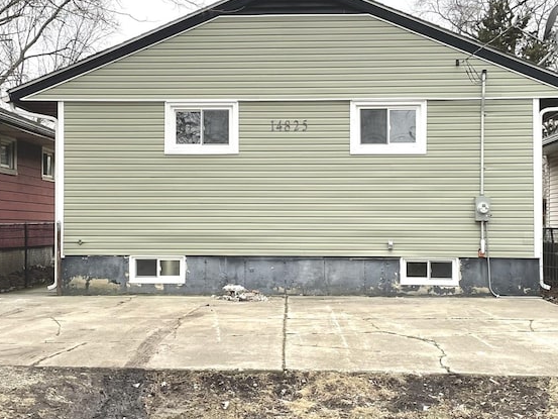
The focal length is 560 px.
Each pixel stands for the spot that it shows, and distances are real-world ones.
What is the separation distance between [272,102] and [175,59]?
1840mm

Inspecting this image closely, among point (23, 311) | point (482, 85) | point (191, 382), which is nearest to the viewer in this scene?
point (191, 382)

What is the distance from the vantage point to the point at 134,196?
9563 mm

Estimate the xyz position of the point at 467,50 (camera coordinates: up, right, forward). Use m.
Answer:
(2.63, 3.13, 9.46)

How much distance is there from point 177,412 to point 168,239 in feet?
18.6

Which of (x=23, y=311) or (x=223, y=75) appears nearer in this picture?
(x=23, y=311)

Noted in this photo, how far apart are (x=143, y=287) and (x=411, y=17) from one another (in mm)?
6358

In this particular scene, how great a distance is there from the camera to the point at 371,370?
488 cm

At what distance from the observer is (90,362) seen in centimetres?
510

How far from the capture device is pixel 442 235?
30.9ft

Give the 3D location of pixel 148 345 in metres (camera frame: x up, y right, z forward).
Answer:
(-1.41, -1.35, 5.81)

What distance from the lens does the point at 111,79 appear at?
9.58m

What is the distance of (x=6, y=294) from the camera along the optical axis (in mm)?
9888

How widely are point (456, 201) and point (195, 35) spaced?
5.21 m

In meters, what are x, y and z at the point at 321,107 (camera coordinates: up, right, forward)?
(1.72, 0.71, 9.54)

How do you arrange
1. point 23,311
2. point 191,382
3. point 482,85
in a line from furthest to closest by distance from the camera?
point 482,85, point 23,311, point 191,382

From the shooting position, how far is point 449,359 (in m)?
5.26

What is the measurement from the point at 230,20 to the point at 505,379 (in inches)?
288

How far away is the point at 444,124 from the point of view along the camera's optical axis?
31.0 feet

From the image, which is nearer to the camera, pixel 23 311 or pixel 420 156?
pixel 23 311

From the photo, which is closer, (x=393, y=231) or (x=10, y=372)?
(x=10, y=372)

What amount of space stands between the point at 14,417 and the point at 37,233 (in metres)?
11.4

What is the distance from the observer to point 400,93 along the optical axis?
374 inches
